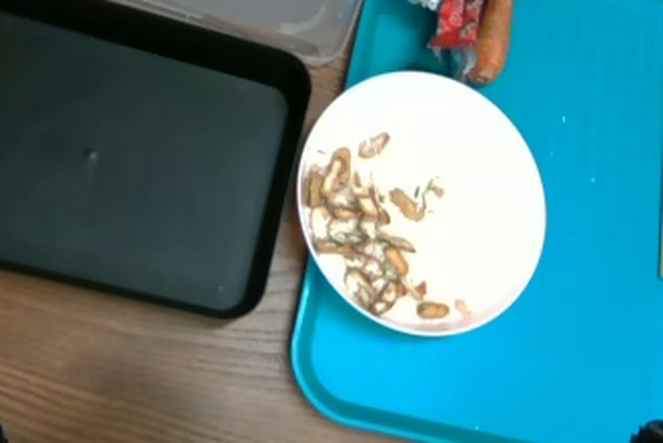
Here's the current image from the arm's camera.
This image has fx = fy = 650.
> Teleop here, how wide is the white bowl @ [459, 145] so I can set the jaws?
Best guess: 18.5 cm.
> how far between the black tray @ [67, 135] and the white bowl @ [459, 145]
Somewhere around 27.6 cm.
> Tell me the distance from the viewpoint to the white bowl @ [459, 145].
Maybe 47.7 cm.
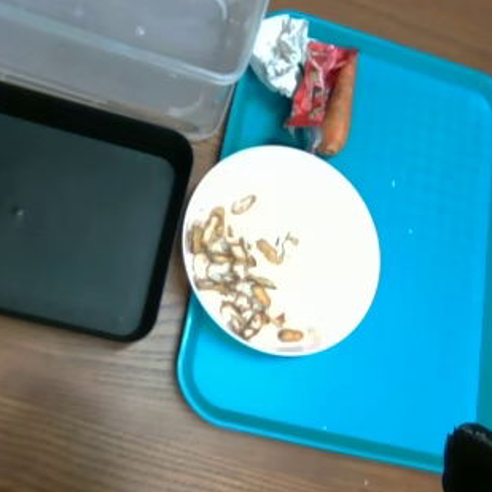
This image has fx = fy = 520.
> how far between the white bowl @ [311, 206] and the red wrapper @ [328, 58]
Somewhere around 15.5 cm.
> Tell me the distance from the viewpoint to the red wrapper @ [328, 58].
Maybe 50.8 cm.
